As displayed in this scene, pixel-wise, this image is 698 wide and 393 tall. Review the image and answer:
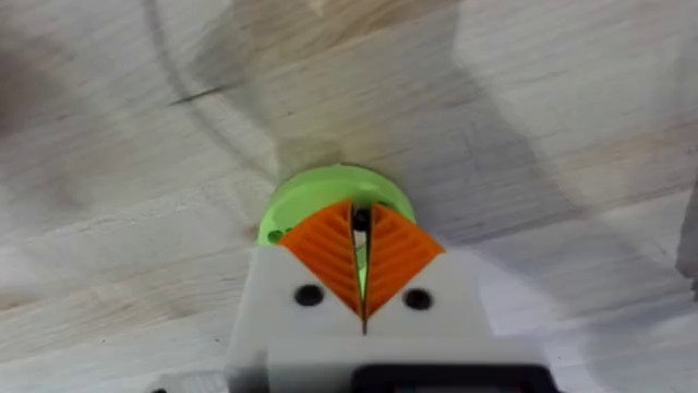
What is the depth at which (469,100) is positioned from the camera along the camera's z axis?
0.645 feet

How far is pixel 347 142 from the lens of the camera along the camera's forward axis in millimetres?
208

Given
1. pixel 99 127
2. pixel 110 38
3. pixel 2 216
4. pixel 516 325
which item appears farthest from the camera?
pixel 516 325

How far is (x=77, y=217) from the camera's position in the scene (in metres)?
0.232

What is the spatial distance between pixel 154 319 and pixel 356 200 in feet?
0.581

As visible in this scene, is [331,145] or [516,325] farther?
[516,325]

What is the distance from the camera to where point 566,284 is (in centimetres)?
26.4

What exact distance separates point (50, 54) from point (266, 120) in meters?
0.101

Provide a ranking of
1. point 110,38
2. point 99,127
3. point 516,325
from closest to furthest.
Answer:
1. point 110,38
2. point 99,127
3. point 516,325

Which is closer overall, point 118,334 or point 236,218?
point 236,218

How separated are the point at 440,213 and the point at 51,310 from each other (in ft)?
0.882

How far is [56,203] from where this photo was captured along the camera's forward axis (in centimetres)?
22.6

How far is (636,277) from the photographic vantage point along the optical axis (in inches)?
10.31

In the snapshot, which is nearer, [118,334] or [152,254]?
[152,254]

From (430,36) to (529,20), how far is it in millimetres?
44

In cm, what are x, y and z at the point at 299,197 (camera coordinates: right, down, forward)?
(-2.9, 0.3, 21.3)

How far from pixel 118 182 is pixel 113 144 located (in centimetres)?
2.4

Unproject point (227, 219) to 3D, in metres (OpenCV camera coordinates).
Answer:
(-0.074, 0.017, 0.233)

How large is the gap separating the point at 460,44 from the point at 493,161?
0.066 meters

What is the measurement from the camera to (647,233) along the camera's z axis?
242mm

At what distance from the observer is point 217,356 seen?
300 millimetres

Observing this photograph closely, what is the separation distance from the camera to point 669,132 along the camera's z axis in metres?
0.207

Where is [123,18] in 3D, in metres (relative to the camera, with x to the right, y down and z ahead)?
(-0.101, -0.076, 0.175)
